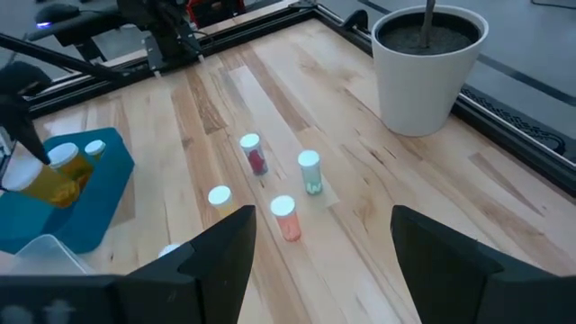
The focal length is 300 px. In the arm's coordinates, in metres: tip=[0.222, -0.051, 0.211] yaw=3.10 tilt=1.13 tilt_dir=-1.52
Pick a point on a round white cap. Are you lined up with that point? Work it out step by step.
Round white cap: at (220, 193)
Where the gripper would land if it went straight down: below the image
Gap right in the image ≈ -0.124 m
Gap up in the image ≈ 0.148 m
Image right, in the arm's axes = (cos(yaw), sin(yaw)) = (cos(3.10), sin(3.10)) = (-0.999, 0.042)
Image up, in the arm's axes = (-sin(yaw), cos(yaw)) = (-0.042, -0.999)
Move = gap right × image right + gap up × image up = -0.124 × (-0.999, 0.042) + 0.148 × (-0.042, -0.999) = (0.118, -0.153) m
Target = tip + move = (0.222, -0.051) + (0.118, -0.153) = (0.340, -0.204) m
Distance to move = √(0.118² + (-0.153)²) = 0.193 m
Lined up (within 0.02 m)? 0.193 ≥ 0.02, so no
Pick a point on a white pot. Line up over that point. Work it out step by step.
White pot: at (420, 79)
Where the gripper would land if it went straight down: below the image
Gap right in the image ≈ 0.120 m
Gap up in the image ≈ 0.251 m
Image right, in the arm's axes = (cos(yaw), sin(yaw)) = (cos(3.10), sin(3.10)) = (-0.999, 0.042)
Image up, in the arm's axes = (-sin(yaw), cos(yaw)) = (-0.042, -0.999)
Move = gap right × image right + gap up × image up = 0.120 × (-0.999, 0.042) + 0.251 × (-0.042, -0.999) = (-0.130, -0.246) m
Target = tip + move = (0.222, -0.051) + (-0.130, -0.246) = (0.092, -0.297) m
Distance to move = √((-0.130)² + (-0.246)²) = 0.278 m
Lined up to begin with (within 0.02 m)? 0.278 ≥ 0.02, so no
